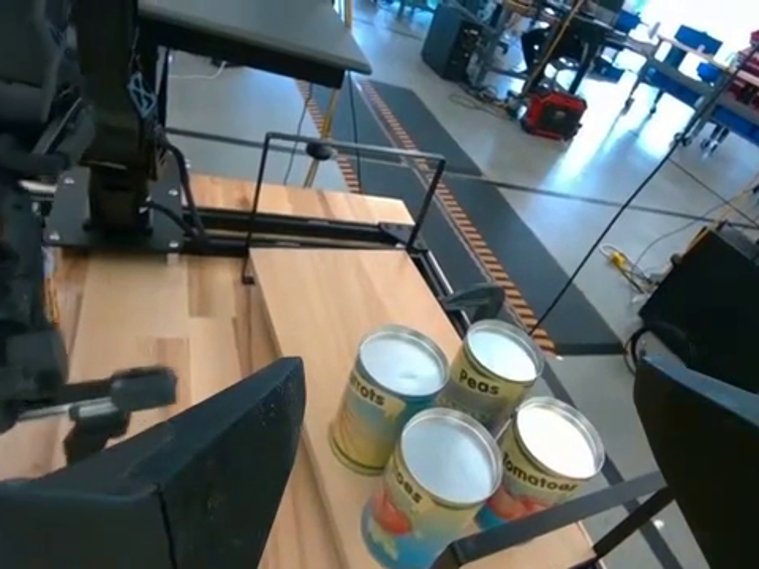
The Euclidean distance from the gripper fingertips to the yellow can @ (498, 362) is 30 cm.
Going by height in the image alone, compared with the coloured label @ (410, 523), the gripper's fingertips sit higher.
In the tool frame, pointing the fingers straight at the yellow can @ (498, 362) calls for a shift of 4 cm to the right and 14 cm down.
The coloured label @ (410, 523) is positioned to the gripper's left.
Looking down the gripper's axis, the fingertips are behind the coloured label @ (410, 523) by 15 cm.
